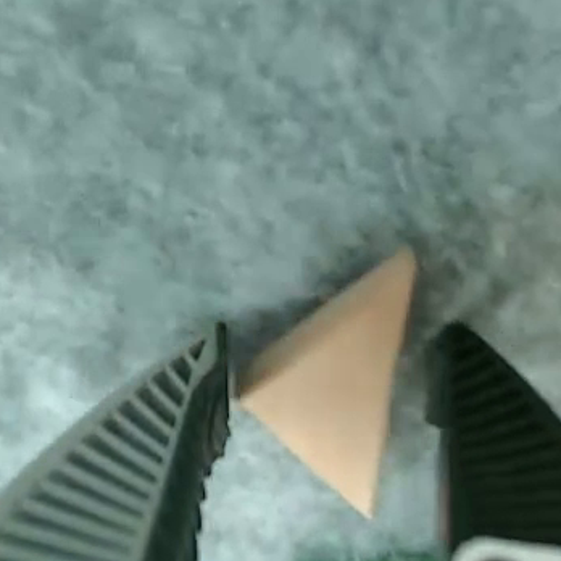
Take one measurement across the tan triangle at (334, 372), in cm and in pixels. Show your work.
Physical size ≈ 2.1 cm
Edges: (255, 359), (393, 383)
Size in the image = √((393 − 255)² + (383 − 359)²) = 140 px
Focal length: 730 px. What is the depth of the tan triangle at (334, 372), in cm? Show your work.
Depth = focal length × physical size / size in the image = 730 × 2.1 / 140 = 10.9 cm
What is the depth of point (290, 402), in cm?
10.7
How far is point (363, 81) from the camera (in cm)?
9.4
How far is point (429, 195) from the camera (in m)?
0.103
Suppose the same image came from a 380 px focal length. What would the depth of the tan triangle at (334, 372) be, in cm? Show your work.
Depth = focal length × physical size / size in the image = 380 × 2.1 / 140 = 5.7 cm
